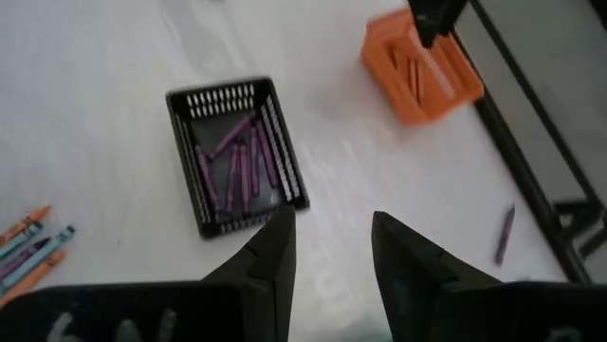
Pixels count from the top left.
[request] Depth to the black basket seen at (207, 108), please. Use mm. Roughly is fine. Answer in a sentence.
[reply] Its depth is about 348 millimeters.
[request] distance the purple crayon seen at (268, 160) and the teal crayon seen at (64, 237)
Use mm. Roughly is fine. Tell me briefly.
[reply] About 222 millimeters apart.
[request] Is the breadth of the black basket seen at (207, 108) smaller than 180 millimeters? Return a boolean.
[reply] true
